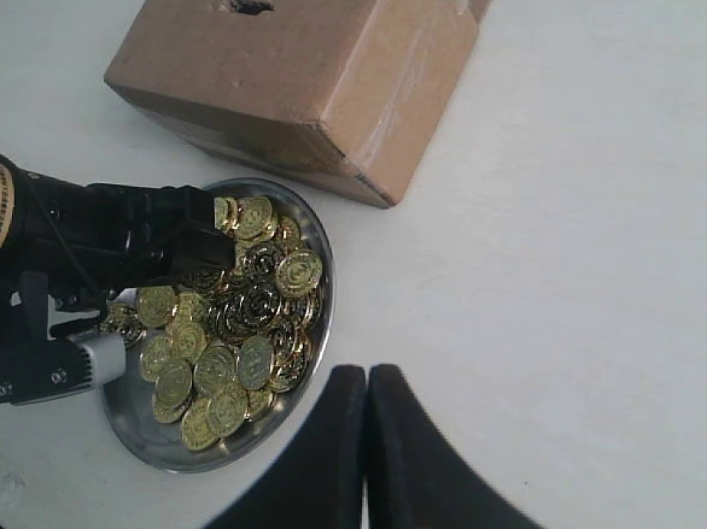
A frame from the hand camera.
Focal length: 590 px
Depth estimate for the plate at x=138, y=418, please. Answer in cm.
42.0 cm
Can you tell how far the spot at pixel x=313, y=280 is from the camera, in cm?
37.9 cm
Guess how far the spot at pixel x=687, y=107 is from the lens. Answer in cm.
31.5 cm
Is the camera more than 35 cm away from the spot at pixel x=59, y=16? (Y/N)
Y
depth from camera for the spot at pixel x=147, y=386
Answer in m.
0.423 m
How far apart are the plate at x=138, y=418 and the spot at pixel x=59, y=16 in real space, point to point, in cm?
53.2 cm
